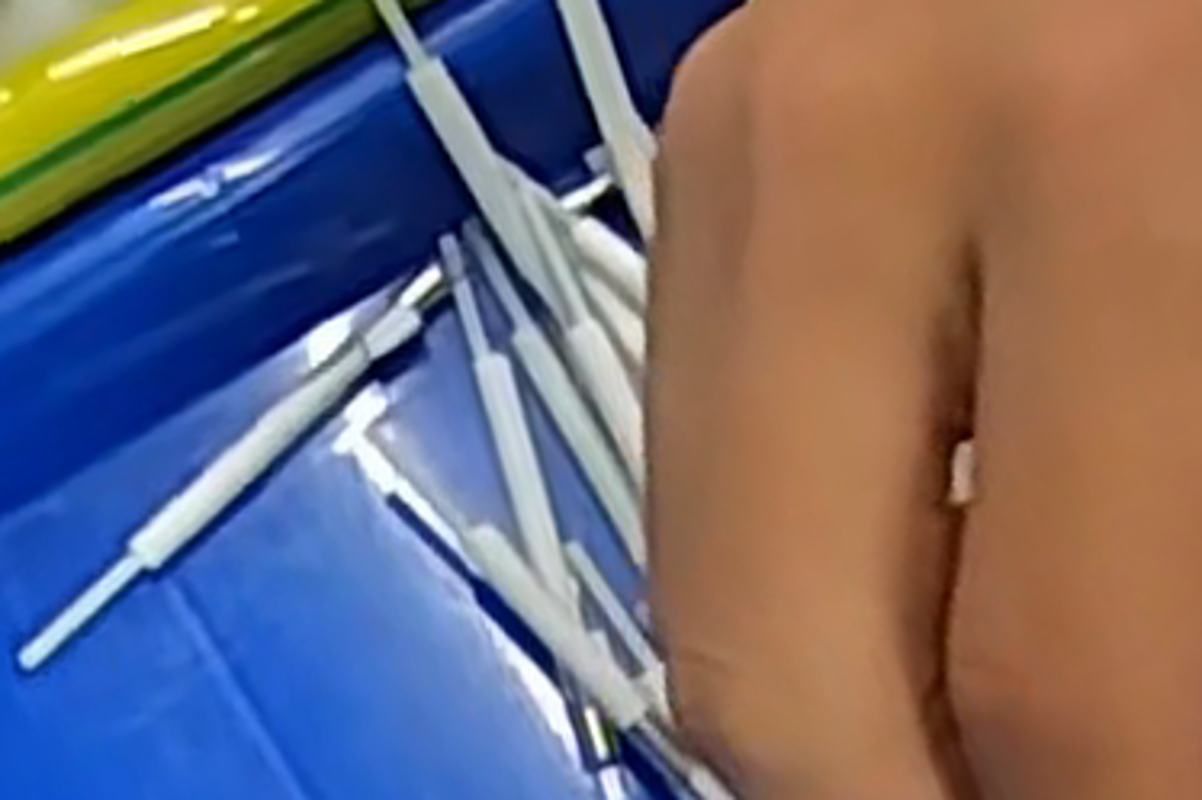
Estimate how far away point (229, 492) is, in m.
0.312
